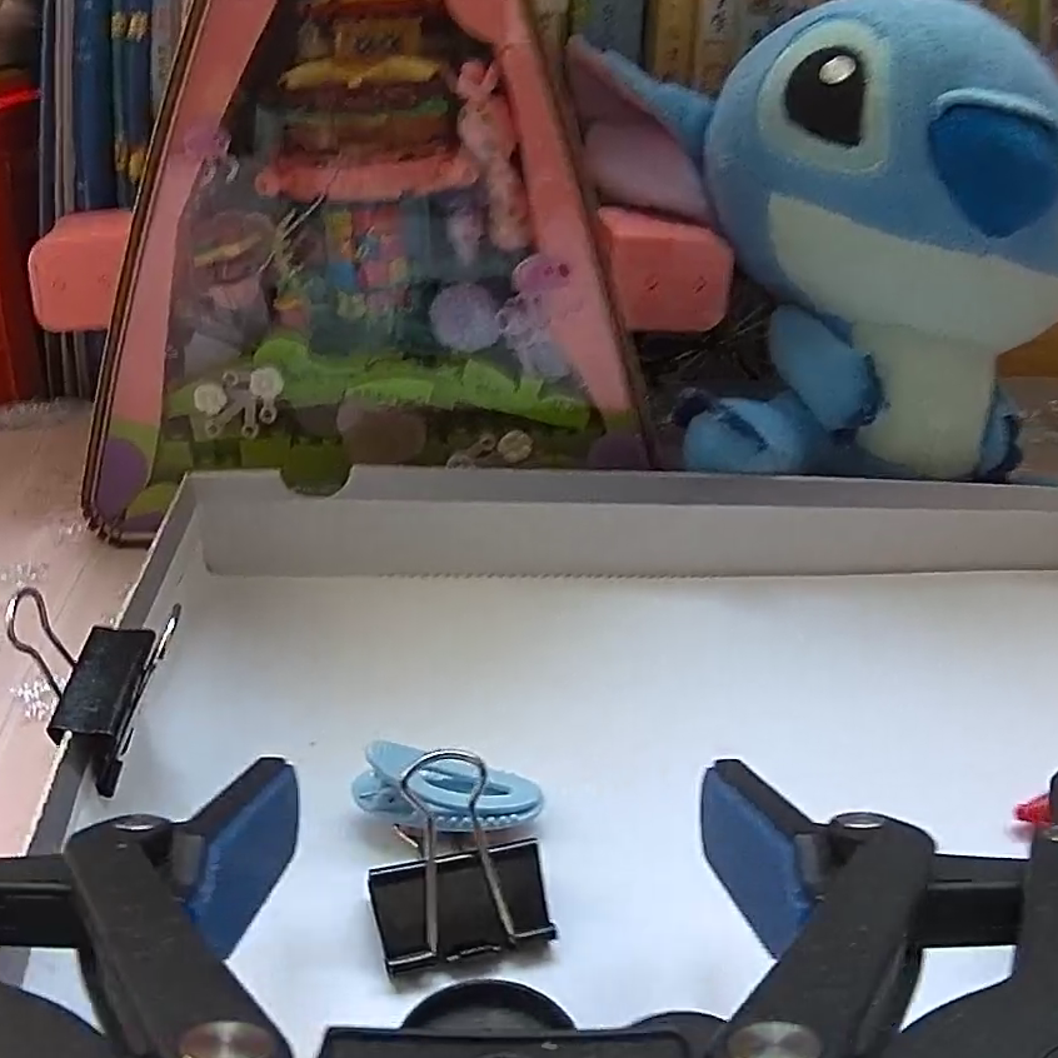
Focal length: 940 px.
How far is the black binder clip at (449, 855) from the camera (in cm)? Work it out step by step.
Real size ≈ 3.2 cm
Edge pixels: (369, 873), (533, 837)
Size in the image = √((533 − 369)² + (873 − 837)²) = 168 px
Distance = focal length × real size ÷ size in the image = 940 × 3.2 ÷ 168 = 17.9 cm
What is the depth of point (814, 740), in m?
0.23
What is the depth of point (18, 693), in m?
0.22
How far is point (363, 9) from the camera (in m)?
0.22
